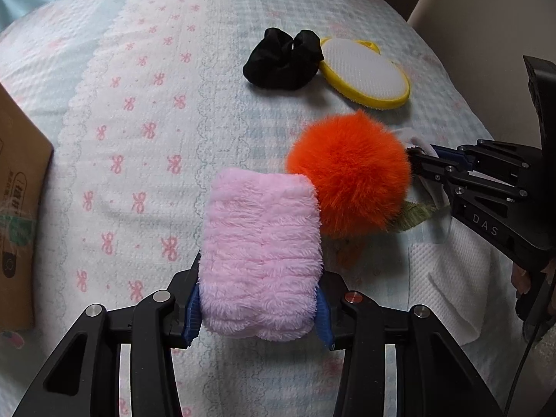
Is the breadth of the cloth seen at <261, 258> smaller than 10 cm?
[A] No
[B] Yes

[B] Yes

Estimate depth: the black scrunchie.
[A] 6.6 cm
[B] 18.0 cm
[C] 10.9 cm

[B] 18.0 cm

